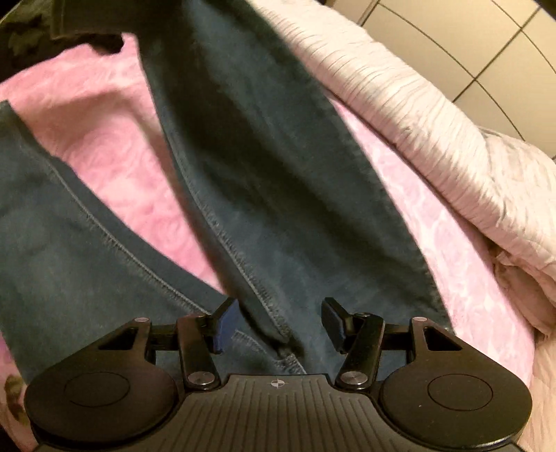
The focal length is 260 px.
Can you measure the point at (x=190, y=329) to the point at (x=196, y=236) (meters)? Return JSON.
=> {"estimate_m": 0.204}
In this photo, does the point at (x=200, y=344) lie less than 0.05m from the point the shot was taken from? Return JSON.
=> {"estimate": false}
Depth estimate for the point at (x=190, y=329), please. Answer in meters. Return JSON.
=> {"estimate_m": 0.083}
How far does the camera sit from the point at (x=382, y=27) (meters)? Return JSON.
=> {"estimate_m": 1.366}
